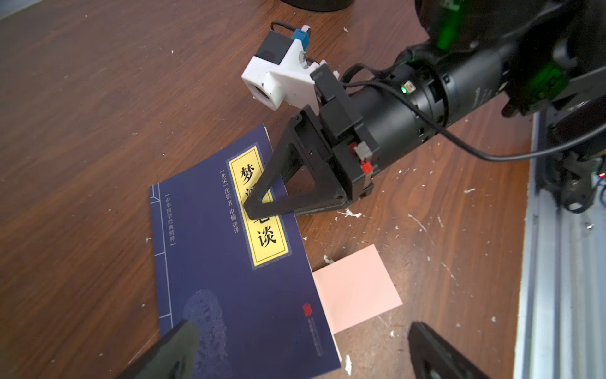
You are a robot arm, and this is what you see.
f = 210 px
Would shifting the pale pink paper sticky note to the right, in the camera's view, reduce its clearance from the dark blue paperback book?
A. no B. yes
A.

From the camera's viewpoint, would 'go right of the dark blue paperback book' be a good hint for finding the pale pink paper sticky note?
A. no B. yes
B.

